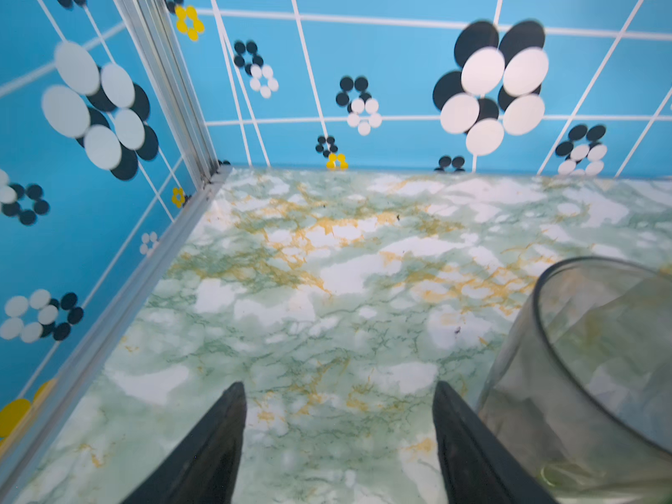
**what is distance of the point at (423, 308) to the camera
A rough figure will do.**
29cm

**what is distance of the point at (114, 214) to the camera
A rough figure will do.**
35cm

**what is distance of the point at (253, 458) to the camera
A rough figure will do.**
22cm

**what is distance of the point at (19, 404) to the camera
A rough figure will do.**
27cm

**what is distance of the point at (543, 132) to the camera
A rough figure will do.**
43cm

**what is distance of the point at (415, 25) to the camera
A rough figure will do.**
36cm

